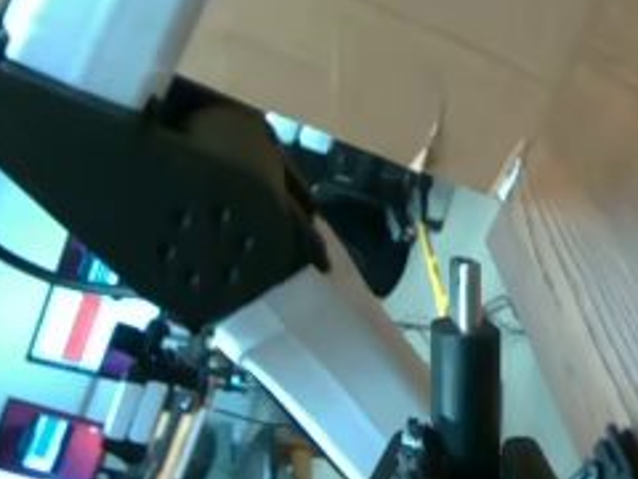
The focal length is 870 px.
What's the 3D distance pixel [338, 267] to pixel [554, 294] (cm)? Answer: ~48.0 centimeters
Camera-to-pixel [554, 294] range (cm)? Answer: ~79.6 centimeters
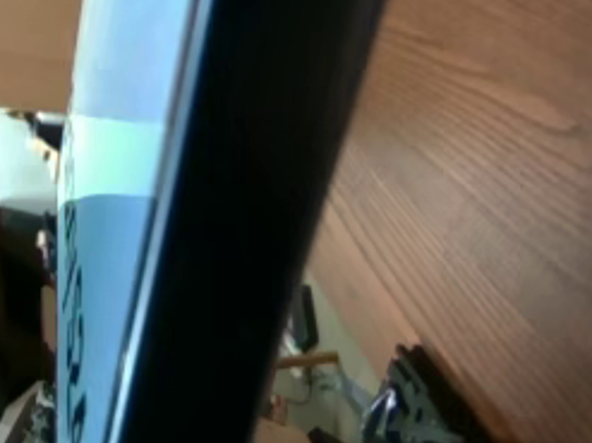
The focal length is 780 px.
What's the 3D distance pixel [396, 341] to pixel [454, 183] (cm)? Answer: ~13.9 centimeters
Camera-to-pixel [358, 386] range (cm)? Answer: ~70.4 centimeters
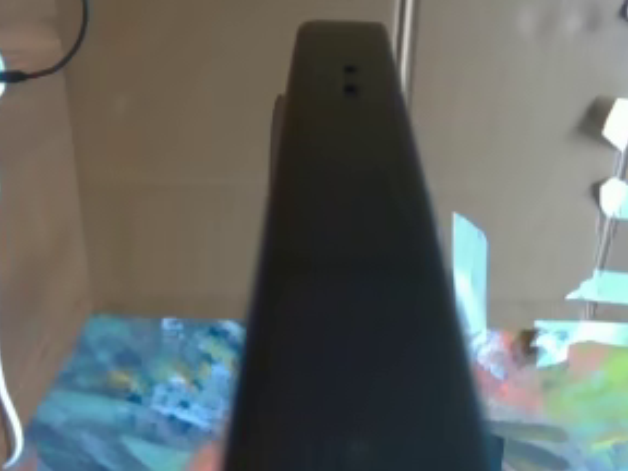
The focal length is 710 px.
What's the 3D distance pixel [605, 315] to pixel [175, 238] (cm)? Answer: ~64.4 centimeters
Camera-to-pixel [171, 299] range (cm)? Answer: ~106.0 centimeters
